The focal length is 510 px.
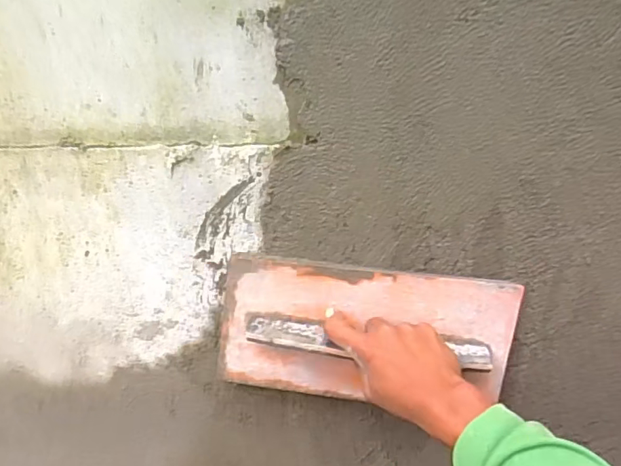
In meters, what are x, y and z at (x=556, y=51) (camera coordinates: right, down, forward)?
(0.236, -0.174, 0.489)

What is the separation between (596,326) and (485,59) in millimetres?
327

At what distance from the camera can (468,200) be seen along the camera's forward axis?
53.3 centimetres

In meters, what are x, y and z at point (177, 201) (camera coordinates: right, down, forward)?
(-0.138, -0.033, 0.531)

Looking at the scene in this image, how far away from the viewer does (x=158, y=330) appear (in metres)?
0.574

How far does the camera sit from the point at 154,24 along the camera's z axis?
0.483 meters

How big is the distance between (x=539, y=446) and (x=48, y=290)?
500 millimetres

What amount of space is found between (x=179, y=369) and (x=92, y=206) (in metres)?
0.207

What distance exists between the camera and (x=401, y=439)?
2.028 ft

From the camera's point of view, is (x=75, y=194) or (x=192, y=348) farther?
(x=192, y=348)

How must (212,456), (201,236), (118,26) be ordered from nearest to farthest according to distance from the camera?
1. (118,26)
2. (201,236)
3. (212,456)

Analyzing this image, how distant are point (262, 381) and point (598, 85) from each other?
462 millimetres

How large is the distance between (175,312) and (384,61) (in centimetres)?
34.6

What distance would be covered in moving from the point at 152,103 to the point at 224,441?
1.294ft

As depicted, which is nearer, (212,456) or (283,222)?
(283,222)

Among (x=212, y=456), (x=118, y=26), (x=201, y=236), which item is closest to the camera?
(x=118, y=26)

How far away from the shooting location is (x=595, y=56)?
0.491 m

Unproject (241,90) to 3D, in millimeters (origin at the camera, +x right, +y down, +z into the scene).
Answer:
(-68, -140, 502)

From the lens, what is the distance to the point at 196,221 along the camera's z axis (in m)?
0.538

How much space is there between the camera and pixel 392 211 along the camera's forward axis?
53.5 centimetres

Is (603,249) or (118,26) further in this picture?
(603,249)

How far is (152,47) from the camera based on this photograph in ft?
1.605

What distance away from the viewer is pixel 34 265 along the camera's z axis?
21.72 inches
